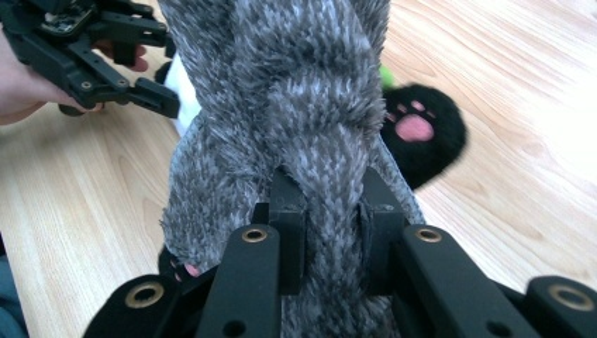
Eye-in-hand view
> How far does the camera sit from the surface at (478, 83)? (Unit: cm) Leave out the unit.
28.2
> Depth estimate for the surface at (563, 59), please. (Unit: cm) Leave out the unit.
28.1
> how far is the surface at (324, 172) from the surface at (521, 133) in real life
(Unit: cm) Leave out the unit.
25.6
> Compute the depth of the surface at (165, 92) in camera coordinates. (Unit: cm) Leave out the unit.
22.6
